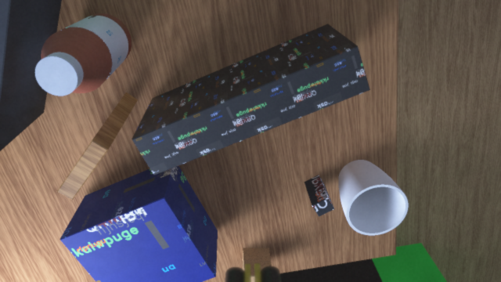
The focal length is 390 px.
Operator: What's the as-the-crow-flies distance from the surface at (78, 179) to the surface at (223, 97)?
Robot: 0.143 m
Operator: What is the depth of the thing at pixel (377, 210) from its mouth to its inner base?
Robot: 0.068 m
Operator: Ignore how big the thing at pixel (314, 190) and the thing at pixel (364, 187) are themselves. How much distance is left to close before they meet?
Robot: 0.009 m
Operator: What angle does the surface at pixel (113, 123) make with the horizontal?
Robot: 90 degrees
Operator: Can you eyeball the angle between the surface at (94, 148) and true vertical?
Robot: 89 degrees
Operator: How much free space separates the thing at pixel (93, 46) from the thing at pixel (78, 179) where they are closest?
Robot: 0.031 m
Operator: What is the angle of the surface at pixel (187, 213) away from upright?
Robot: 0 degrees
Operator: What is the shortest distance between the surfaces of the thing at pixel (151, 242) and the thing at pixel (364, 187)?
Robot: 0.162 m
